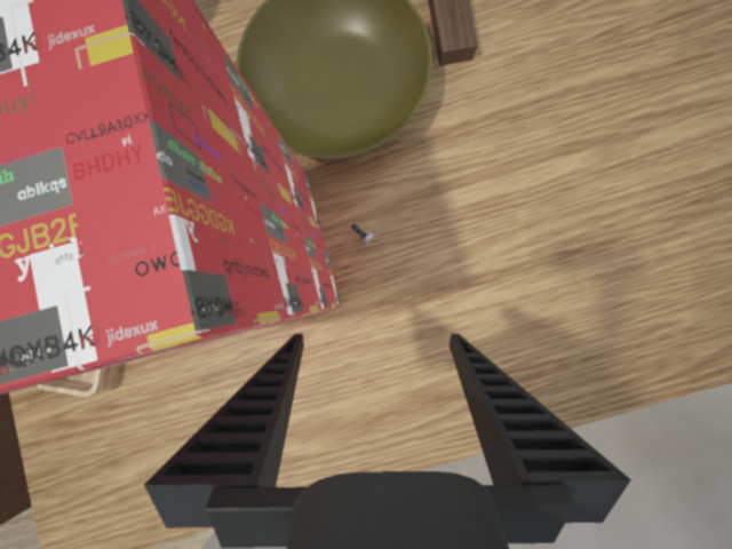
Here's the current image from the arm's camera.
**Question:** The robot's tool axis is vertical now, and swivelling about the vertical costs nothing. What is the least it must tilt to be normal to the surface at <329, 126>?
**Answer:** 1 degree.

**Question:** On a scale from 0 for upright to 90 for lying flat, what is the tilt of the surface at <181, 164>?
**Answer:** 0 degrees.

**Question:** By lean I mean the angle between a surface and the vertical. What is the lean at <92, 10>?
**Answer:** 90 degrees.

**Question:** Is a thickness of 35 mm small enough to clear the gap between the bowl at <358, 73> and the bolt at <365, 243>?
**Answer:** Yep.

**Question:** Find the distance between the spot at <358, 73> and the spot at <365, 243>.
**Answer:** 172 mm.

